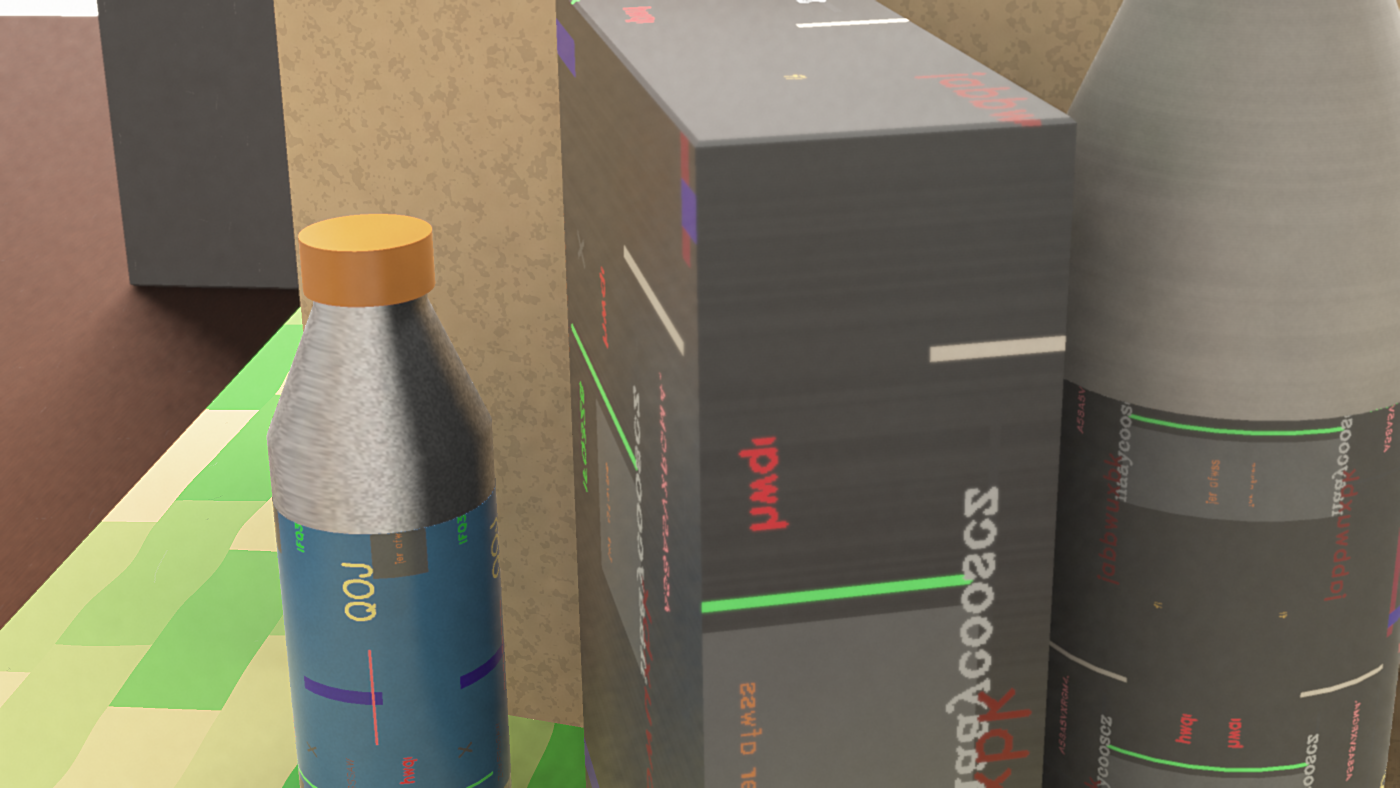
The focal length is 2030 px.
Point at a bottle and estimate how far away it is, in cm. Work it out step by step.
Location: (387, 526)
Edge pixels: (273, 511), (495, 497)
Span in pixels = sqrt((495 - 273)^2 + (511 - 497)^2) = 222 px
True span ≈ 5.1 cm
Depth = focal length * true span / span in pixels = 2030 * 5.1 / 222 = 46.6 cm
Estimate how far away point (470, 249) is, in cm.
52.0
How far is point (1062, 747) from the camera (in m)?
0.406
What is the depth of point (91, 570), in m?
0.658
